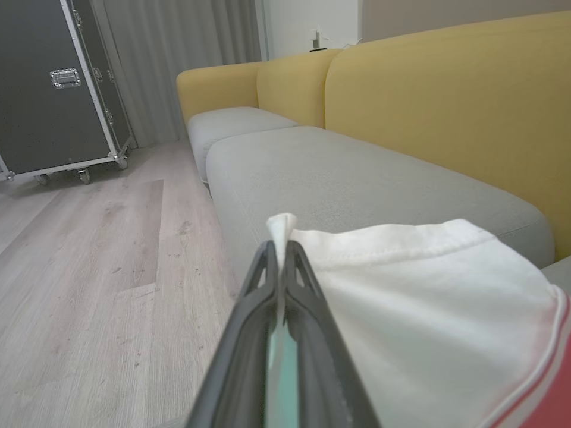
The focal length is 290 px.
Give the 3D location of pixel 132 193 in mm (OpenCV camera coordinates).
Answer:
(-952, -129, 1784)

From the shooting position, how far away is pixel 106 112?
202.6 centimetres

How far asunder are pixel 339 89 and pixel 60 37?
1.717 meters

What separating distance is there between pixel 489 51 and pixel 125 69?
3101 millimetres

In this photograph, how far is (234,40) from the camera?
119.14 inches

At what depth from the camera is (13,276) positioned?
1075 millimetres

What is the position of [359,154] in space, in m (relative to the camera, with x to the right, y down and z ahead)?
(0.221, -0.179, 0.884)

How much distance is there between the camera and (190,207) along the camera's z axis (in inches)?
59.86

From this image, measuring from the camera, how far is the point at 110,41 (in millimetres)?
2660

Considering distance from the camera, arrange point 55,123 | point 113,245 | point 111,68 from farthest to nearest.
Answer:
1. point 111,68
2. point 55,123
3. point 113,245

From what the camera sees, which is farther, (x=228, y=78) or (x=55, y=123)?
(x=228, y=78)

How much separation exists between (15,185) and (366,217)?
2855 mm

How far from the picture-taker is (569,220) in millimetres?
556

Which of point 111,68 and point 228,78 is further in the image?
point 111,68

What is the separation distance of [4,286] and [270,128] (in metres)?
1.266

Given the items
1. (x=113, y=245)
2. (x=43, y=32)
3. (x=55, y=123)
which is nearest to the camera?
(x=113, y=245)

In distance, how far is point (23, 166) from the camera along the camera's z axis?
1.858m

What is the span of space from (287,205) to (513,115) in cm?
51.7

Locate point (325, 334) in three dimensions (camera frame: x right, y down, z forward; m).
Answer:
(0.009, 0.028, 0.066)

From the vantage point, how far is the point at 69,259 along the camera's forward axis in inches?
45.30

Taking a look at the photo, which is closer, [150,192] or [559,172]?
[559,172]

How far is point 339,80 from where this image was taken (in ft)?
4.116

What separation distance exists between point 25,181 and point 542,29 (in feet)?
10.417
